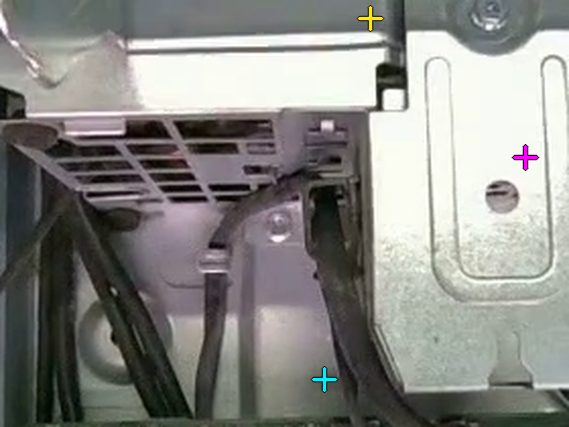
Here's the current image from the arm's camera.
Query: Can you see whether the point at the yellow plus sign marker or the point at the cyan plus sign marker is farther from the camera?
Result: the point at the cyan plus sign marker
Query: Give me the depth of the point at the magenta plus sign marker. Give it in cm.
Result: 15.0 cm
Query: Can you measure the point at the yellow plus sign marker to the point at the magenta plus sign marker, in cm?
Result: 3.9 cm
